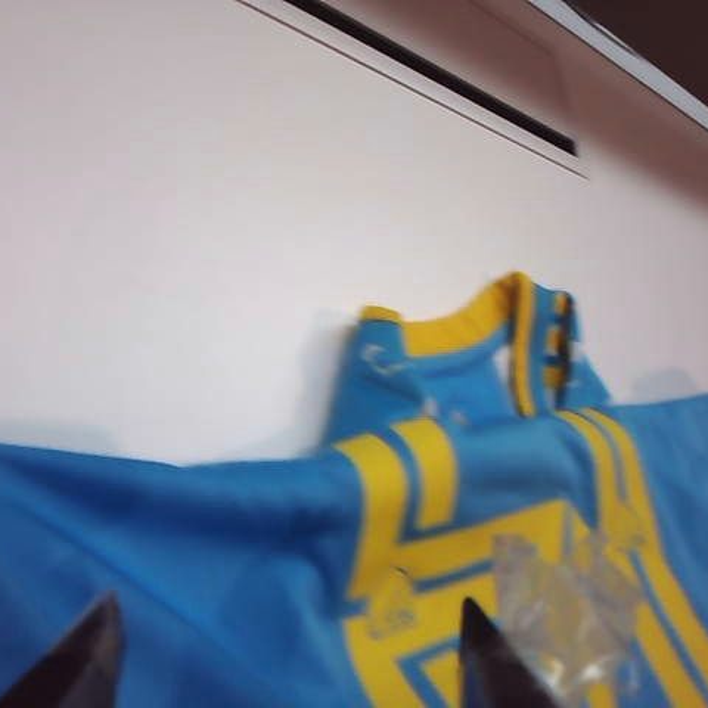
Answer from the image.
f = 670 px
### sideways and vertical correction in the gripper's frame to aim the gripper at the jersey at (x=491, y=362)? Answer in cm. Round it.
Right by 7 centimeters, then down by 7 centimeters.

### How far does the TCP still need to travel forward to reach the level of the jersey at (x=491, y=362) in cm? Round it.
About 21 centimeters.

